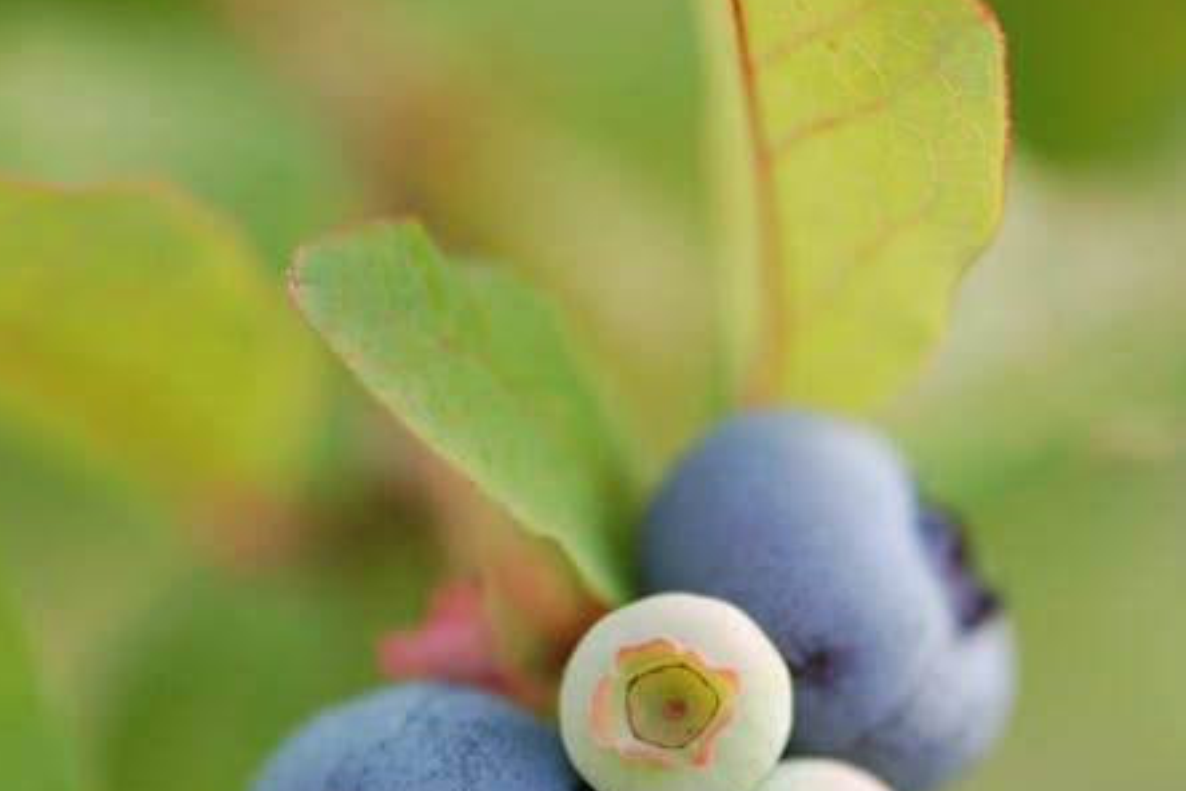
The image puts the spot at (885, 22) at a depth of 10.6 centimetres.
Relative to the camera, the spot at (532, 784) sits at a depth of 10.2 centimetres.
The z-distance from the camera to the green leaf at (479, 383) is 10.6 centimetres.
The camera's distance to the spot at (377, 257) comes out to 10.4 centimetres.
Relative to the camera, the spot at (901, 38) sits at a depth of 10.6 centimetres.
